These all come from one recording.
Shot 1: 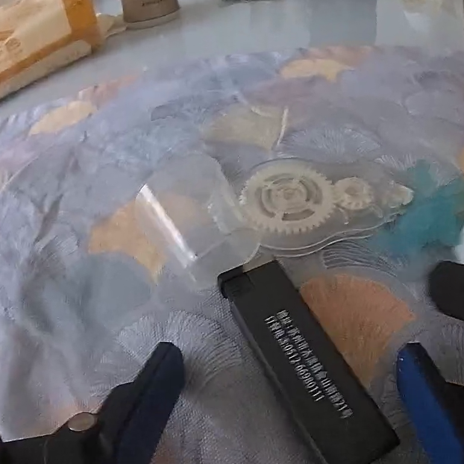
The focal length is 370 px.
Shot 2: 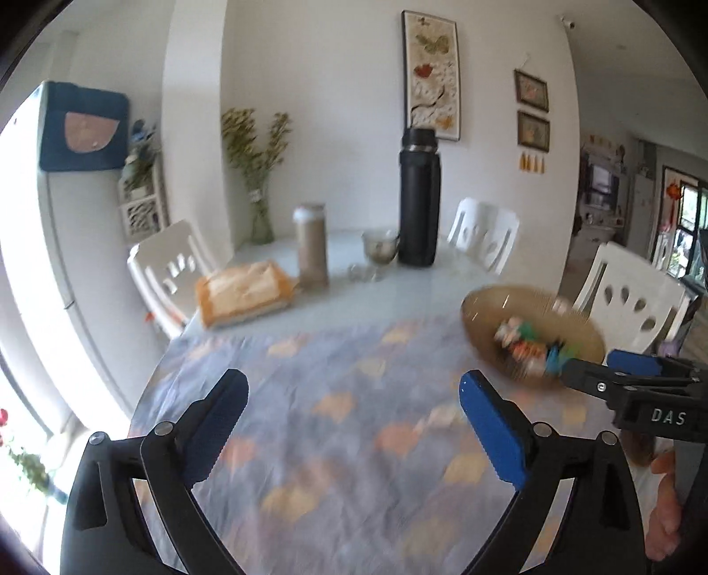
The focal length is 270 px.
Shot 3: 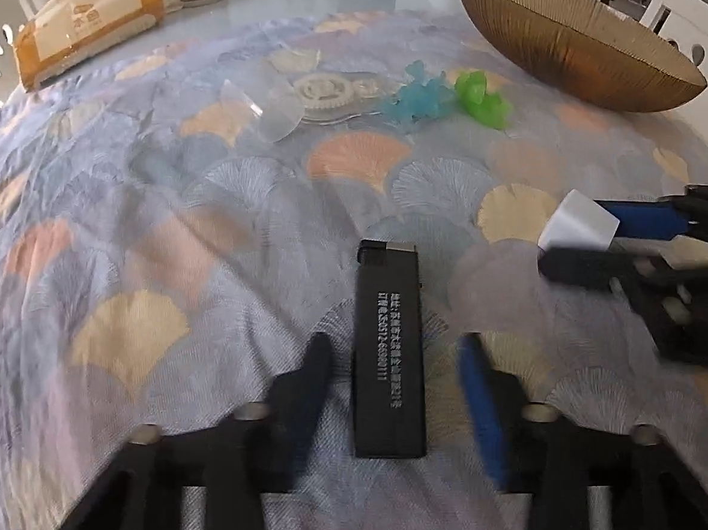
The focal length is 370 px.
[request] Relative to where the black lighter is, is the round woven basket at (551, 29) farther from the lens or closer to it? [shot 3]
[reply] Farther.
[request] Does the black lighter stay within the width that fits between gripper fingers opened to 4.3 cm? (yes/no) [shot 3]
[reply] Yes.
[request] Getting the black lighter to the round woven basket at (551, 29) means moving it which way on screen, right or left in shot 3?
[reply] Right.
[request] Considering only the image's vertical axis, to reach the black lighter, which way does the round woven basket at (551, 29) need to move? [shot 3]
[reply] Down.
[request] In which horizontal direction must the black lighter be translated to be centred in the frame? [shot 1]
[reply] Left.
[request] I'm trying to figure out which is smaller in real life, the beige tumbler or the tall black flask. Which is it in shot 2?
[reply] The beige tumbler.
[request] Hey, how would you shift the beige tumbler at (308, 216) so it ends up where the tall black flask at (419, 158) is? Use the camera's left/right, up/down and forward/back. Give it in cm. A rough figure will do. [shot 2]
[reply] Right 26 cm, up 18 cm and forward 6 cm.
